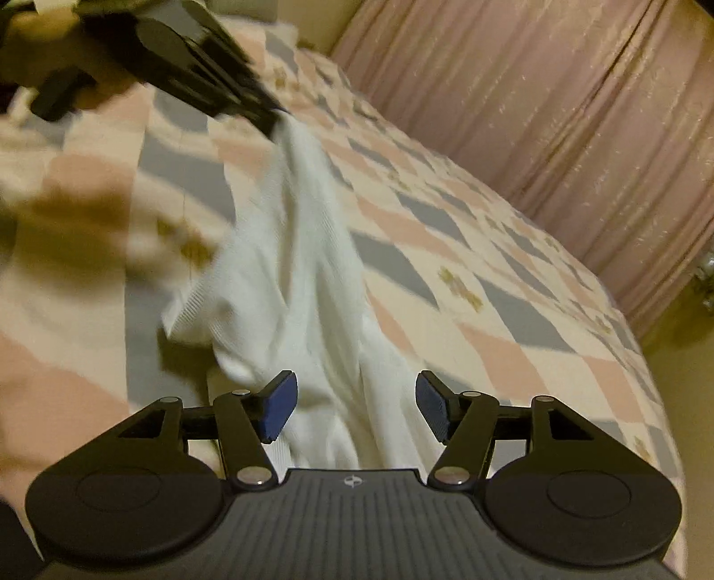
Point to the checked bed, then give the depth in metres. -> (446, 233), 0.608 m
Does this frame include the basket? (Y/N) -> N.
What's the z-distance of the spot at pixel (488, 229) from the camera? -> Around 0.820 m.
